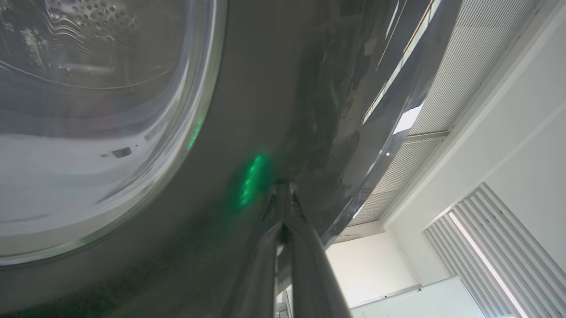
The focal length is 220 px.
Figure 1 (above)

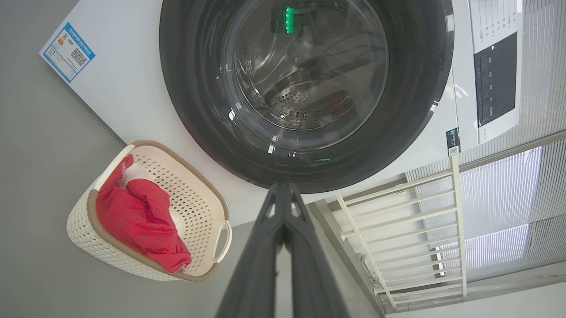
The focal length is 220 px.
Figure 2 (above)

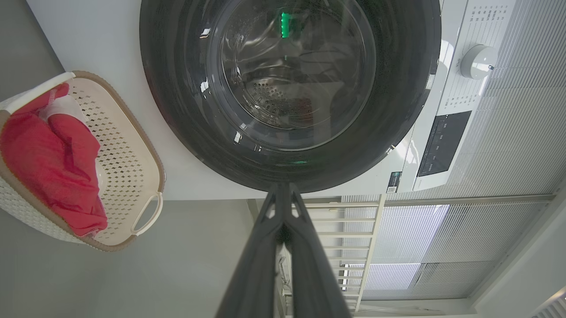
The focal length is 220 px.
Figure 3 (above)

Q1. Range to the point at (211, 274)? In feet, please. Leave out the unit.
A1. 3.8

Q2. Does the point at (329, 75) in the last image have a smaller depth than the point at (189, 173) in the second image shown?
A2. Yes

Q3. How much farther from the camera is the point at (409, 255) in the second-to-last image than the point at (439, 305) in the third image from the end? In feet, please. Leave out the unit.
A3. 2.9

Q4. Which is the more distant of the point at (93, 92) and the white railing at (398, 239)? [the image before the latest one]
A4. white railing at (398, 239)

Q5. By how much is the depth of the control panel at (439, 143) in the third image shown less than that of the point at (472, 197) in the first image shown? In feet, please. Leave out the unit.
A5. 4.7

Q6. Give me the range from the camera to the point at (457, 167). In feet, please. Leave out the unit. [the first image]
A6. 6.5

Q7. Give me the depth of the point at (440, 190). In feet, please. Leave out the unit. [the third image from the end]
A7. 7.1

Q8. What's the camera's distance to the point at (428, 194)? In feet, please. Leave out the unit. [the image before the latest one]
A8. 5.6

